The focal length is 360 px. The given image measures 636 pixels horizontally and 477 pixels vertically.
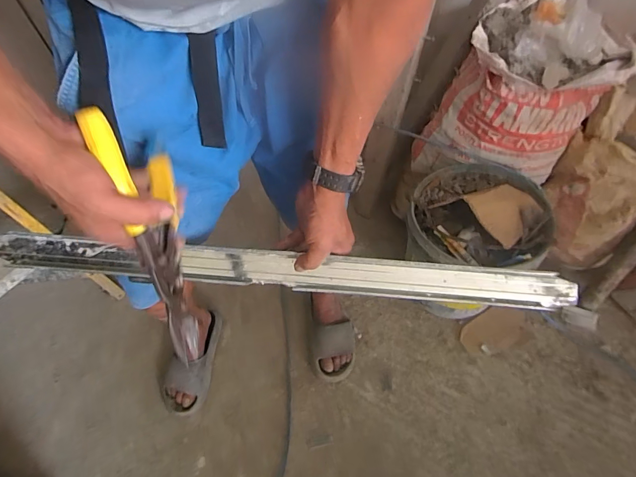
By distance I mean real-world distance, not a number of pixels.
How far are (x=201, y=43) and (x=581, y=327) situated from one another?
3.658 feet

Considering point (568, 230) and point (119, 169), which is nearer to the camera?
point (119, 169)

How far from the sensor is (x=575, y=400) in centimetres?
89.8

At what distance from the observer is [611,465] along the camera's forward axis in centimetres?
81.5

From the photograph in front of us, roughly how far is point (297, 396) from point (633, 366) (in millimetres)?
851

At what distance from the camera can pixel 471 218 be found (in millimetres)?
906

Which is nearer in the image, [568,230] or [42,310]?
[568,230]

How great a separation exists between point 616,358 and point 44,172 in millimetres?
1235

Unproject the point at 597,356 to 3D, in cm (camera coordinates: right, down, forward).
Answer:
(71.5, 30.4, 94.3)

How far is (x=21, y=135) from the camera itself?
267 mm

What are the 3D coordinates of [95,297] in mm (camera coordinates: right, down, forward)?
(-691, 183, 1093)

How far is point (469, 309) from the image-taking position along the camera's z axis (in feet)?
3.097

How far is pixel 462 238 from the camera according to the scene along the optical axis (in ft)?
2.615

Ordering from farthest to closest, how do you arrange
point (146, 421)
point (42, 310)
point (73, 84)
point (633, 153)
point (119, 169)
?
point (42, 310) → point (146, 421) → point (633, 153) → point (73, 84) → point (119, 169)

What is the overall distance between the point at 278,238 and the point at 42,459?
84.8 cm

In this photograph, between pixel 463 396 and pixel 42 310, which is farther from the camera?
pixel 42 310

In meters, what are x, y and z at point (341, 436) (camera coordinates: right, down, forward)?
(0.056, 0.476, 0.865)

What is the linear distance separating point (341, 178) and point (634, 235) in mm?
868

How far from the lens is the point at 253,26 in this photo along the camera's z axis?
0.397 metres

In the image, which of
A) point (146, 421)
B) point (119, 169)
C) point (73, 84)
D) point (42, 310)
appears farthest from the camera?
point (42, 310)

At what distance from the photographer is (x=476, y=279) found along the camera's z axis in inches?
19.35

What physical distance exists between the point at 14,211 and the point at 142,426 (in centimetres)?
62.2

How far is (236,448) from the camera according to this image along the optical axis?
849 millimetres
